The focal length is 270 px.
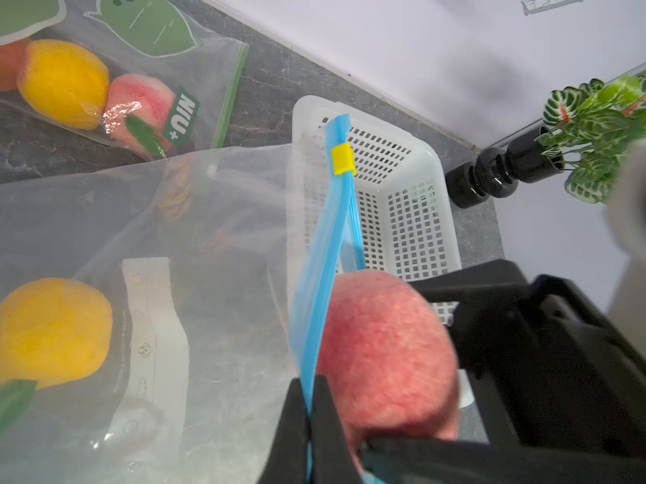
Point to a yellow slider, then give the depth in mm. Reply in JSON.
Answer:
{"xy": [342, 159], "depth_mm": 121}

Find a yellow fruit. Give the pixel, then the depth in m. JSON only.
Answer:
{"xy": [45, 331], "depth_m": 0.190}

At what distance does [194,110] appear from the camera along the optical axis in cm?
29.2

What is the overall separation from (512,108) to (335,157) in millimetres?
768

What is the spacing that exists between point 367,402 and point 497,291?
78 mm

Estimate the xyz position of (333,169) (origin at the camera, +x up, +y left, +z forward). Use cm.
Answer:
(3.1, -0.4, 12.4)

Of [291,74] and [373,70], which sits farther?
[373,70]

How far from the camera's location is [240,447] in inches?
11.43

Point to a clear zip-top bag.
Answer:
(204, 251)

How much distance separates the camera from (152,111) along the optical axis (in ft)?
0.84

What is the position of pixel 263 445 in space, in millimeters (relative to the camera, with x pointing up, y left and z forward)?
(-213, 68, 303)

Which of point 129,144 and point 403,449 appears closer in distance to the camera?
point 403,449

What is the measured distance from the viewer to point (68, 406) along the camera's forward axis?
0.731 feet

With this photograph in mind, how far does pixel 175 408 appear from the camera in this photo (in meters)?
0.27

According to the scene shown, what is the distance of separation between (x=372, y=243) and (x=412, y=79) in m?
0.37

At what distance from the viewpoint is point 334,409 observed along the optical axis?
79 millimetres

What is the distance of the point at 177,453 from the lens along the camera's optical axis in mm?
258

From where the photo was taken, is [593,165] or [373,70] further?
[373,70]

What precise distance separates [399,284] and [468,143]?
78.3 cm

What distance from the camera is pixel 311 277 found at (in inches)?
4.23

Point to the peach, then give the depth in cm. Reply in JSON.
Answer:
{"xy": [384, 351], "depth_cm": 9.5}
